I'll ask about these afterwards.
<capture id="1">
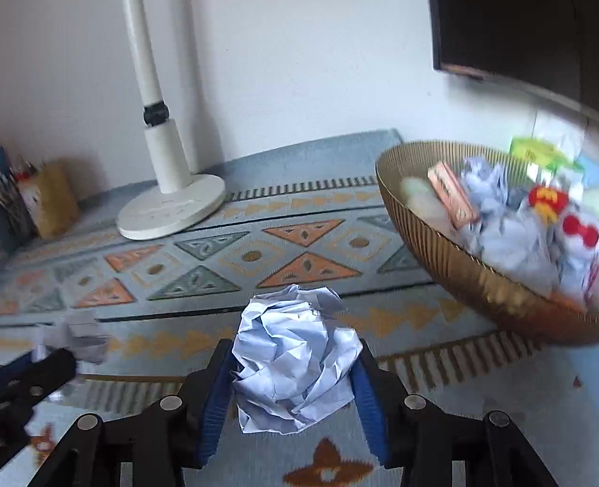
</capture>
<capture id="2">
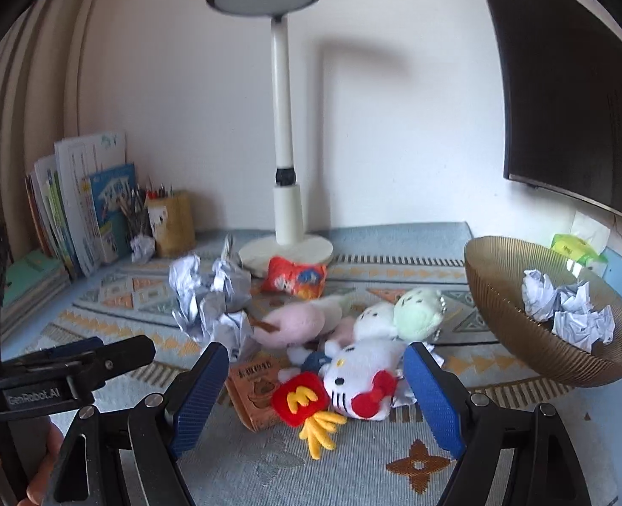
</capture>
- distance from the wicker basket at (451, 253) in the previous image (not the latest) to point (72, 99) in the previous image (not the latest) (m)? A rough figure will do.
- 0.56 m
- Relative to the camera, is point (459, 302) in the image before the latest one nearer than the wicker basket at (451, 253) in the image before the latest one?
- no
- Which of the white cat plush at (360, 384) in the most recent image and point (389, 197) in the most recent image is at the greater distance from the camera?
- point (389, 197) in the most recent image
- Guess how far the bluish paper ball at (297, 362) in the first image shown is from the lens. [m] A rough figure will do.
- 0.09 m
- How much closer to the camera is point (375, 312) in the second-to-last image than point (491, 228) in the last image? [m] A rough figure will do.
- 0.26 m
